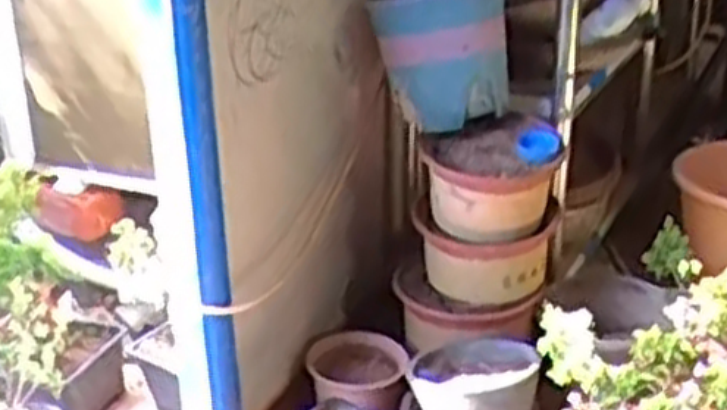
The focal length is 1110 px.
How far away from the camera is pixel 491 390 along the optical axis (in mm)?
1464

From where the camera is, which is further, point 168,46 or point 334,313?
point 334,313

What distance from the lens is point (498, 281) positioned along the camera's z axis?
1.66m

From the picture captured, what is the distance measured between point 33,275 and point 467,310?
0.67m

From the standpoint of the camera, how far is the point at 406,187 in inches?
66.58

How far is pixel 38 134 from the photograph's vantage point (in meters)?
2.33

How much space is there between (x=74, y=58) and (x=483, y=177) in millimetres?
1015

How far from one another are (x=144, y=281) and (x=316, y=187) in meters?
0.34

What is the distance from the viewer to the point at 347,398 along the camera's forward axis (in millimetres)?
1503

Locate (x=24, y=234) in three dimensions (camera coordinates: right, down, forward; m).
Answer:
(-0.635, 0.055, 2.100)

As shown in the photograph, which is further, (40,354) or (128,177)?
(128,177)

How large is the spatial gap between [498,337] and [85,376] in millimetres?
671

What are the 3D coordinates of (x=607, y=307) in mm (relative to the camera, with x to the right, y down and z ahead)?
(385, 162, 1745)

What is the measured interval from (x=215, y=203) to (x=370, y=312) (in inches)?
15.21

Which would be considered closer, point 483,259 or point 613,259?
point 483,259

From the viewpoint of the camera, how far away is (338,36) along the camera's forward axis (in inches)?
63.94

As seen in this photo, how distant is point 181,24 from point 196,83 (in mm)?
75

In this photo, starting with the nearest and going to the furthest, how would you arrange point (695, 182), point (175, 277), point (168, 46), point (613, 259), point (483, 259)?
point (168, 46) < point (175, 277) < point (483, 259) < point (695, 182) < point (613, 259)

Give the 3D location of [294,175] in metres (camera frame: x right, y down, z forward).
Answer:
(-0.096, -0.041, 1.549)

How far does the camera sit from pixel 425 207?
166.0cm

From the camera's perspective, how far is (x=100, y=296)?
7.025 feet

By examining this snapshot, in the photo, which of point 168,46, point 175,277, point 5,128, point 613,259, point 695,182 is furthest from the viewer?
point 5,128

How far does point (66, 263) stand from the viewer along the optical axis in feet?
6.74
